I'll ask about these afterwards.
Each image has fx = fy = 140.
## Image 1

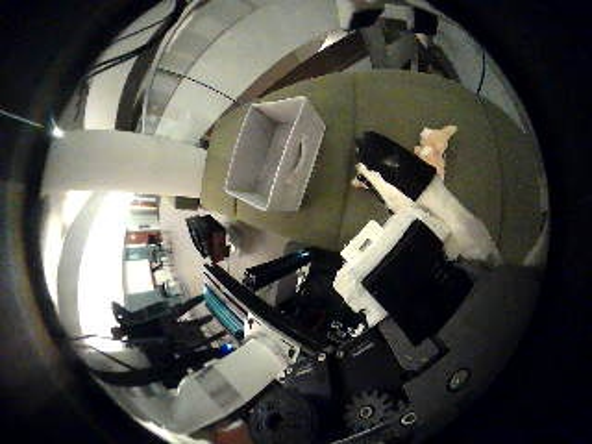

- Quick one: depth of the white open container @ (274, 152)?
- 561 mm or so.
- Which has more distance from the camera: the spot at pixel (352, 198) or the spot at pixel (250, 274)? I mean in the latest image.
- That's the spot at pixel (352, 198).
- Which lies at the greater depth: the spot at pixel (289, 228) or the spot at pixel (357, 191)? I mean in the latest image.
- The spot at pixel (289, 228) is more distant.
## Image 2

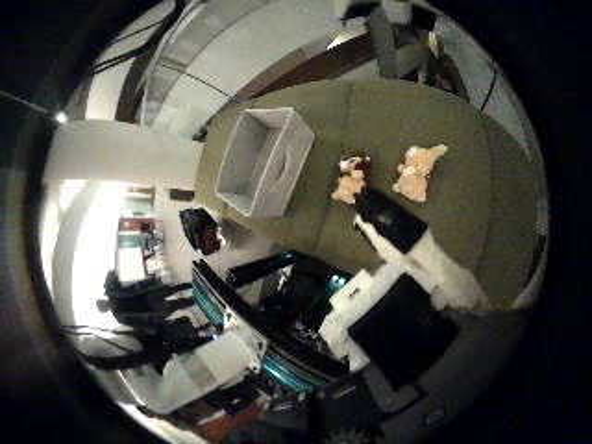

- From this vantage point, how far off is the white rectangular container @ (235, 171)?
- Depth: 544 mm.
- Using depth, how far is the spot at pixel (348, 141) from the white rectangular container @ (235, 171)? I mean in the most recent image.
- Roughly 449 mm.
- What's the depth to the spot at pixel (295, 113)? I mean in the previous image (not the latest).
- Looks like 408 mm.
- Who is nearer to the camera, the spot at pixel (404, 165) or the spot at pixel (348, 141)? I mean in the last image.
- Closer: the spot at pixel (404, 165)
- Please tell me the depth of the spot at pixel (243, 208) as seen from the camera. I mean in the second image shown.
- 454 mm, roughly.
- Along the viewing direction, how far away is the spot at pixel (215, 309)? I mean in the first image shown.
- The depth is 365 mm.
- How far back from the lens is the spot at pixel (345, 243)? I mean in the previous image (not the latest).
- 436 mm.
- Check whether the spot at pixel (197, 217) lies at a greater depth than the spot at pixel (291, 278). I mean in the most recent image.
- yes
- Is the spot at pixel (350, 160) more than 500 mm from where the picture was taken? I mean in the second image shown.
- no
